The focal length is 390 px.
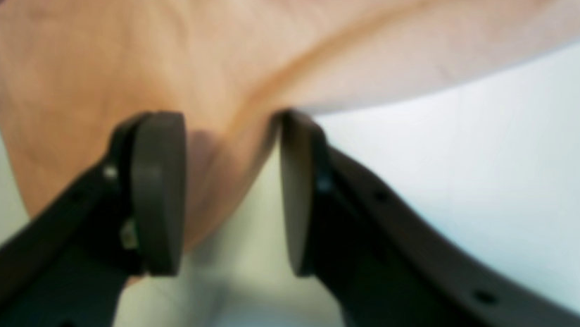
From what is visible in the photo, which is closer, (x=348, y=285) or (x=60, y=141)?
(x=348, y=285)

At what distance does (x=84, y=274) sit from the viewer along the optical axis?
0.069 meters

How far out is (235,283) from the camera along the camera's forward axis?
0.421 ft

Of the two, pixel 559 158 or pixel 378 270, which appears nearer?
pixel 378 270

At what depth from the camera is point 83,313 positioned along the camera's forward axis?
70 mm

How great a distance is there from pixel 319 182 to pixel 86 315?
54 mm

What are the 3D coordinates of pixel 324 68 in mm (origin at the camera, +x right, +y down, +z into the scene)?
(9, -27, 114)

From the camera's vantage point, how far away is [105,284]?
7.9cm

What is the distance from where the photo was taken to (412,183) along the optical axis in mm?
112

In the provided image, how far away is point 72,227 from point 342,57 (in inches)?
3.24

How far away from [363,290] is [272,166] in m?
0.048

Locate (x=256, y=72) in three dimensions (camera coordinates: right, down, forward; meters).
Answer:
(-0.011, -0.029, 0.121)

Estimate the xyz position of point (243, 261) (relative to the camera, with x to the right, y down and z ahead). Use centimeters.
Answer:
(-1.6, 3.2, 12.7)

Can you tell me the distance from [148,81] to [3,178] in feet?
0.299

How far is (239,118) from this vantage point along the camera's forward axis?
120 millimetres

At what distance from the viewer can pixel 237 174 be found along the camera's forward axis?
4.55 inches

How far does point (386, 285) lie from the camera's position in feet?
0.234

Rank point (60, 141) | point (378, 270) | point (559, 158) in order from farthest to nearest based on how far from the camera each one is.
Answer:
point (60, 141)
point (559, 158)
point (378, 270)

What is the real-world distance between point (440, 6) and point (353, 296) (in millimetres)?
76

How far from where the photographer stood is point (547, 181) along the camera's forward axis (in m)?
0.104

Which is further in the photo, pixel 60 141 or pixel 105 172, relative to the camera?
pixel 60 141

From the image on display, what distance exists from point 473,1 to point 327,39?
37 mm

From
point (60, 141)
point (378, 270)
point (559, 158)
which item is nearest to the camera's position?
point (378, 270)
